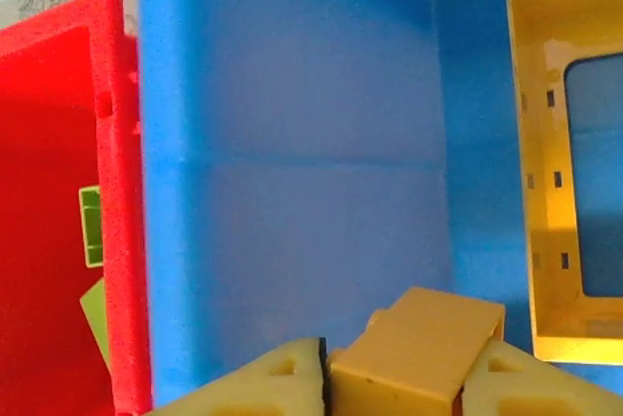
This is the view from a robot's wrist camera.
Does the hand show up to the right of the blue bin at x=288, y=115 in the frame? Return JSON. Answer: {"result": true}
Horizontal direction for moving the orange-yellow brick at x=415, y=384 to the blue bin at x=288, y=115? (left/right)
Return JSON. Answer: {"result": "left"}
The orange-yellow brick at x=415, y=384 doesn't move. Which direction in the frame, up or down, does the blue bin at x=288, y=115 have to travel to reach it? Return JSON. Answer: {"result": "down"}
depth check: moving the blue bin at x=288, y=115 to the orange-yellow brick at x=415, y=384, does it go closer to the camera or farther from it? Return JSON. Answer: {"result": "closer"}
